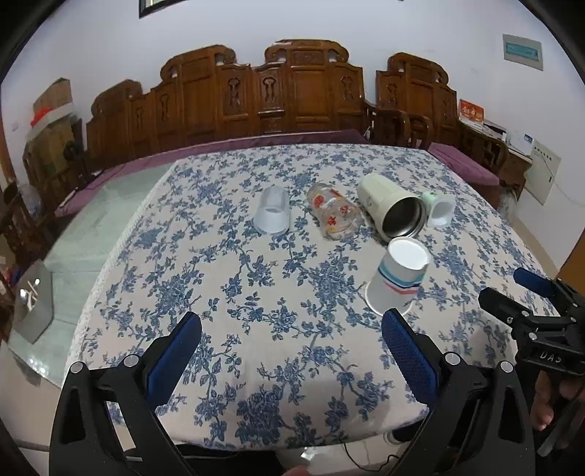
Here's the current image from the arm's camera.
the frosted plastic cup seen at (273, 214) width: 5.6 centimeters
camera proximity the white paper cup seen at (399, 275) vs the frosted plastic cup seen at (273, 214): the white paper cup
